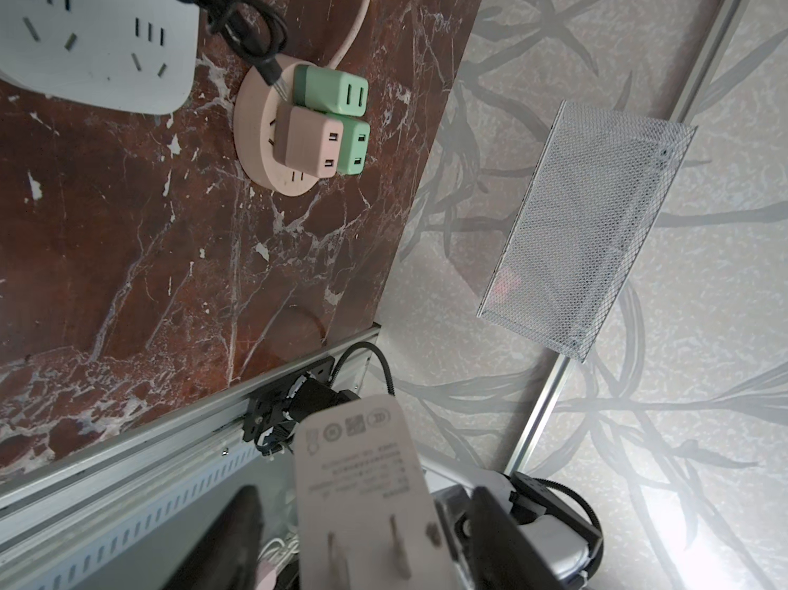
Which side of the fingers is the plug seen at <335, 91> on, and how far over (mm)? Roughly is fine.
22mm to the left

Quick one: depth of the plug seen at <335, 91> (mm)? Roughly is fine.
261mm

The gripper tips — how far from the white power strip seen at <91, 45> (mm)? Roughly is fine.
215mm

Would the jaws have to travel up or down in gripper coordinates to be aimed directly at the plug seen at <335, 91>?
up

